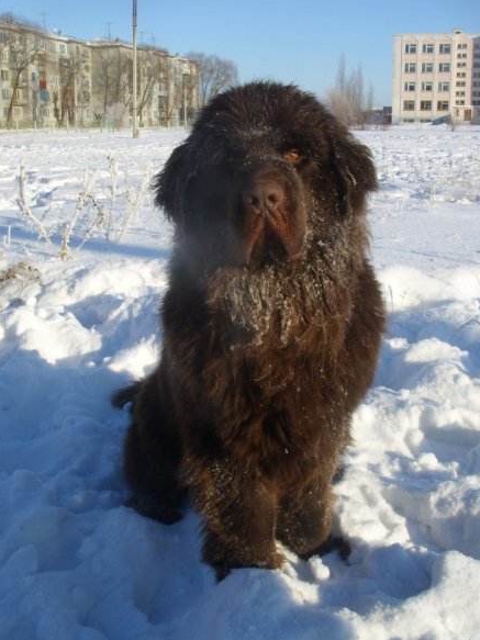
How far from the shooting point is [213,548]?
7.21 ft

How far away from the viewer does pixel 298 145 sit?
207 cm

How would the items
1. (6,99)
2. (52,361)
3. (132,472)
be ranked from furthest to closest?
(6,99) → (52,361) → (132,472)

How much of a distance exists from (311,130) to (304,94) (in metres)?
0.23

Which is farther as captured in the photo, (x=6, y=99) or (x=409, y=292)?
(x=6, y=99)

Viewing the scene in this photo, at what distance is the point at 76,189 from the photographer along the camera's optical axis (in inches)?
439

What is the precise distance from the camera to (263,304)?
208 cm

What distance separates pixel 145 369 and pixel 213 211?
79.8 inches

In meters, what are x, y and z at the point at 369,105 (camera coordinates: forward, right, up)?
(78.80, 17.75, 29.33)

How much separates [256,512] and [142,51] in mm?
70317

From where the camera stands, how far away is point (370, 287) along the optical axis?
2352mm

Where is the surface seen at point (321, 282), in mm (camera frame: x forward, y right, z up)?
(2083, 293, 135)

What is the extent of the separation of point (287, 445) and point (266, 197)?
2.83 ft

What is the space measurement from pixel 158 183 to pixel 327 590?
1.70 metres

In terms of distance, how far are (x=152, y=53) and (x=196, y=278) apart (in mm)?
68657

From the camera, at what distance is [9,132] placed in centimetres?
4313

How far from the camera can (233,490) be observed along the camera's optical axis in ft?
6.84

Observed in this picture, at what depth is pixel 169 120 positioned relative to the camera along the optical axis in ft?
215

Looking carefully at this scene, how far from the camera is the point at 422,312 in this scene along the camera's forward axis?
14.5 feet

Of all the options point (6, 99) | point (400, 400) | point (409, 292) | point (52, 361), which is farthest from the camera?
point (6, 99)

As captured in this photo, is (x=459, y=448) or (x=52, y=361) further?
(x=52, y=361)

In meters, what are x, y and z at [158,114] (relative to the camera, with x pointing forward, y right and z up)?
(78.33, -11.04, 27.91)
